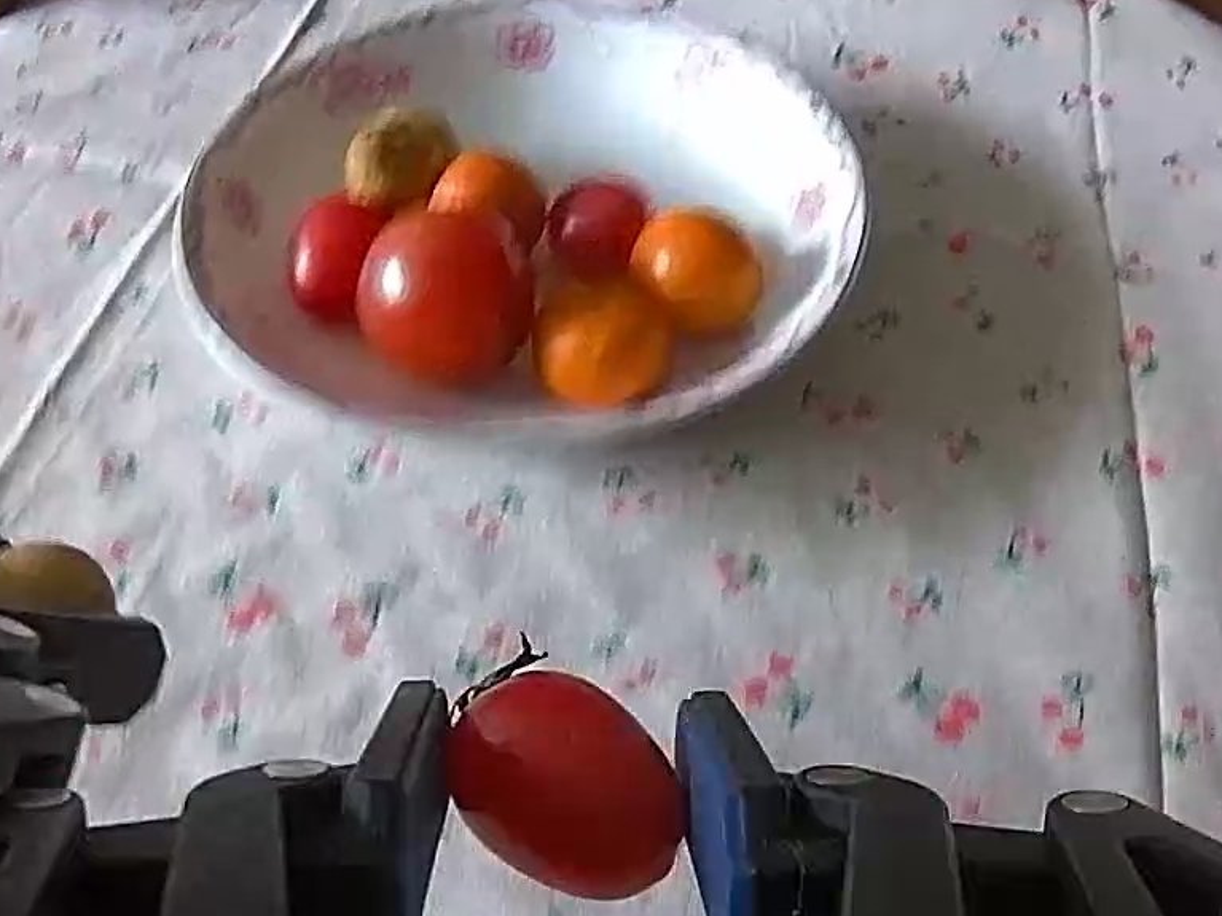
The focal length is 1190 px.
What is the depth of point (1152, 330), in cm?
30.9
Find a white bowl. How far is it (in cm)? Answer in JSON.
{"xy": [693, 115], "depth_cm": 35.0}
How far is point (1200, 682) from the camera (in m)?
0.241
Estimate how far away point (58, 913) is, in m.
0.076
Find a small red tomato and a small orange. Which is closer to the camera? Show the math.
Small red tomato: pixel (561, 784), depth ≈ 13.1 cm
Small orange: pixel (693, 260), depth ≈ 28.4 cm
Compare the depths: 13.1 < 28.4
Answer: small red tomato
